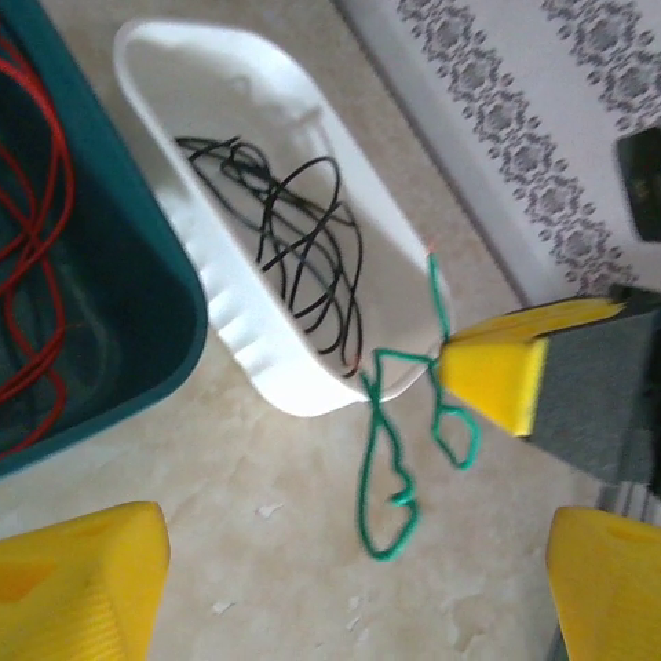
If a curtain were drawn across the photo starting from the right edge, would the teal tray at 128,278 be hidden before the centre is?
A: yes
B: no
B: no
If the camera had to face away from the teal tray at 128,278, which way would it rotate, right or left?
A: left
B: right
B: right
